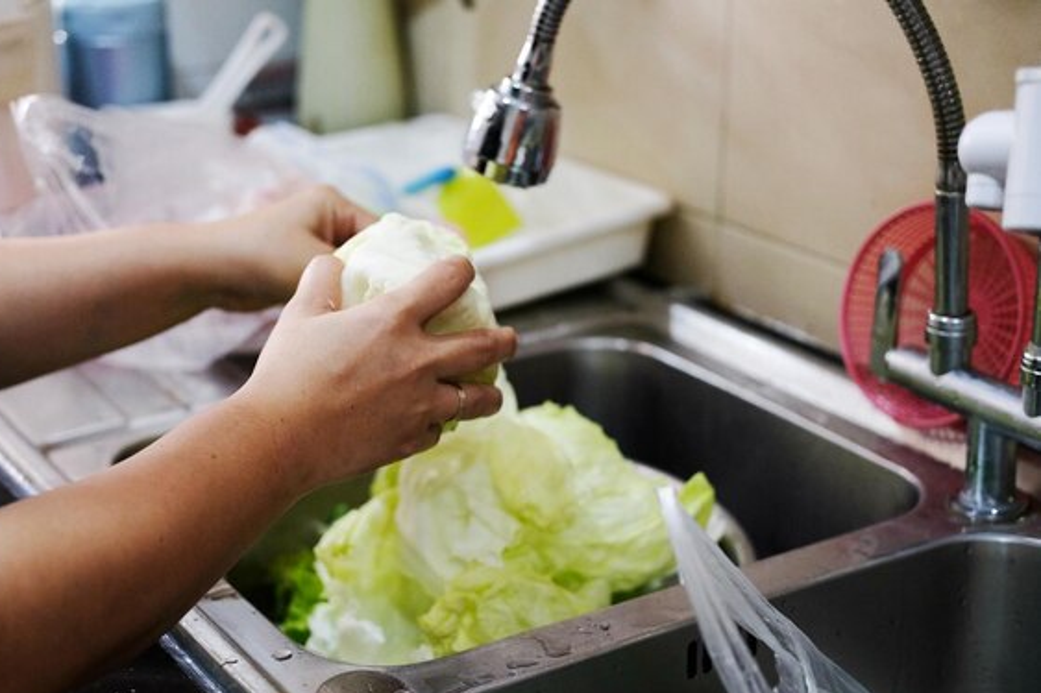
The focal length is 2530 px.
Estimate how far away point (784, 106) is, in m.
1.595
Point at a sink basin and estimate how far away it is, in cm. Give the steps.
Location: (668, 438)
Endpoints: (246, 555), (901, 472)
Size in the image = sqrt((901 - 246)^2 + (555 - 472)^2) = 660 px
Actual size: about 42.0 cm
Depth = focal length * actual size / size in the image = 2530 * 42.0 / 660 = 161.0 cm
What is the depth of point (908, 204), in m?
1.519
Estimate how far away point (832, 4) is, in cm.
153.5
